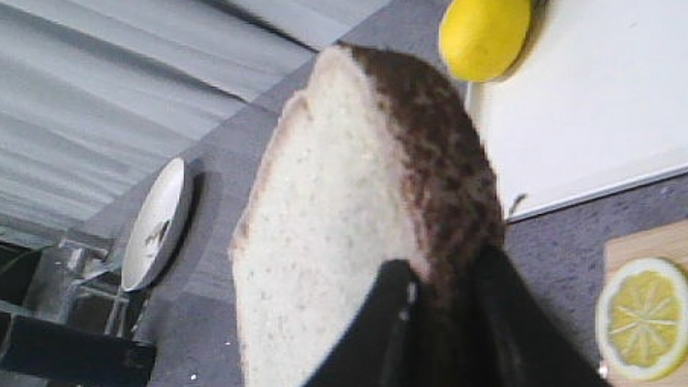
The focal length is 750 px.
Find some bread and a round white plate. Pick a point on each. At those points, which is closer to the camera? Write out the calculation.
Bread: pixel (374, 172), depth ≈ 13.3 cm
Round white plate: pixel (161, 217), depth ≈ 119.7 cm
Compare the depths: 13.3 < 119.7
Closer to the camera: bread
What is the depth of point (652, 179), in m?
0.41
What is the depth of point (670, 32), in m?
0.46
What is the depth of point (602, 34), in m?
0.51
